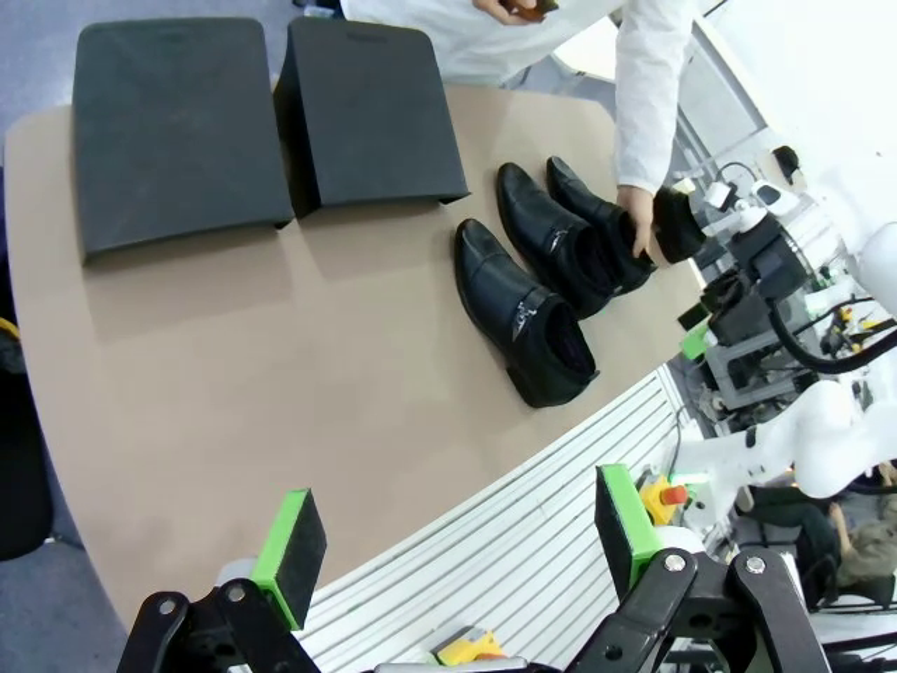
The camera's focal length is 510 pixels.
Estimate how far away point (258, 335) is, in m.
0.49
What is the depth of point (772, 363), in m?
2.38
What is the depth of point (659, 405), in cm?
106.0
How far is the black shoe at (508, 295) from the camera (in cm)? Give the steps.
Real span ≈ 26.9 cm
Edge pixels: (462, 223), (574, 395)
Apparent span = sqrt((574 - 462)^2 + (395 - 223)^2) = 205 px
Distance from the camera = focal length * real span / apparent span = 510 * 26.9 / 205 = 66.9 cm
